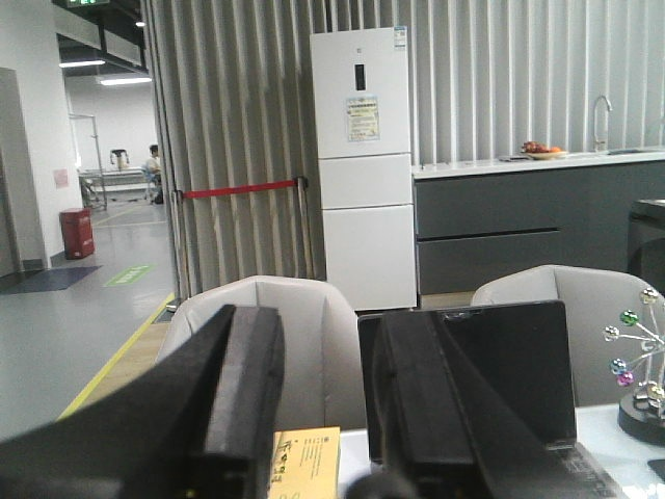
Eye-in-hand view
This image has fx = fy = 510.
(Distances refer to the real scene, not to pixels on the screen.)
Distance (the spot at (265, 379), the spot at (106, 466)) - 3.1 centimeters
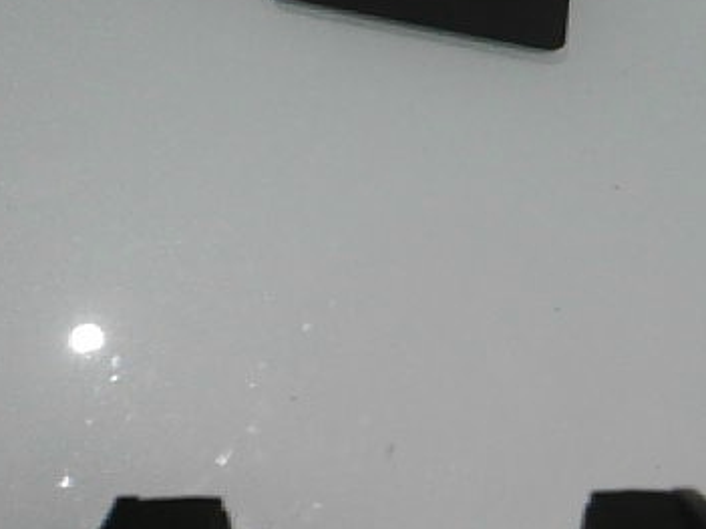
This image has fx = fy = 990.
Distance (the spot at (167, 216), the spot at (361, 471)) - 14.8 centimeters
